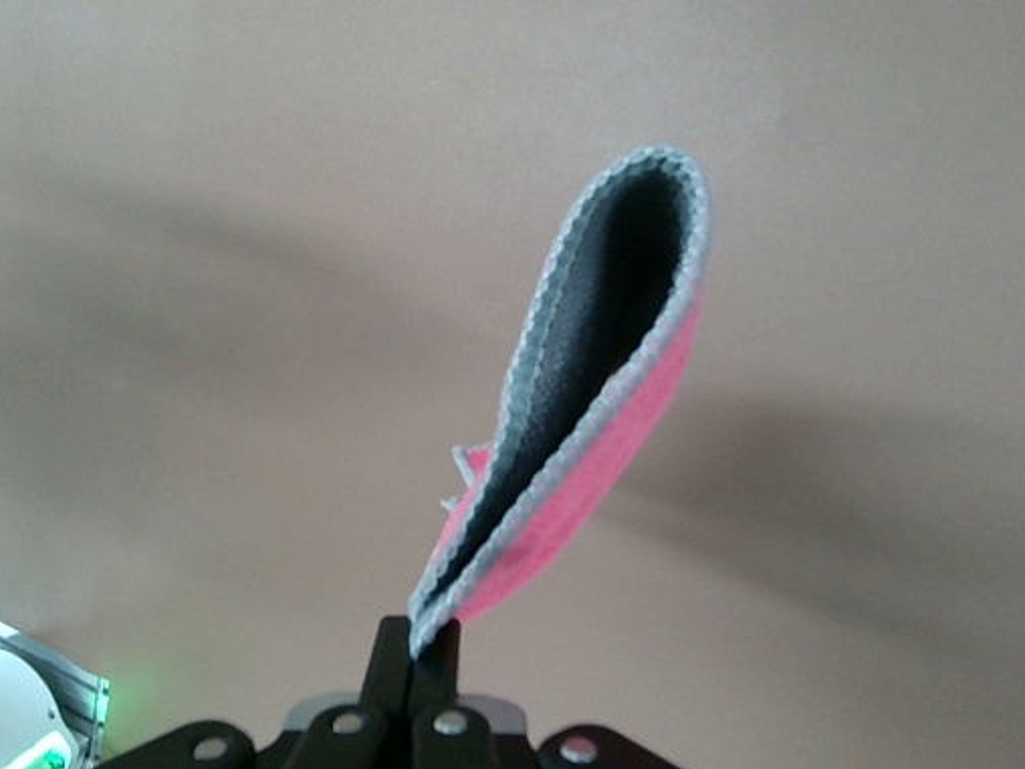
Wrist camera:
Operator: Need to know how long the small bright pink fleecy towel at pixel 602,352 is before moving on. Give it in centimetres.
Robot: My estimate is 10.4 cm.
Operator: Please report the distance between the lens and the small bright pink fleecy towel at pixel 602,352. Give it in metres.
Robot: It's 0.173 m away.
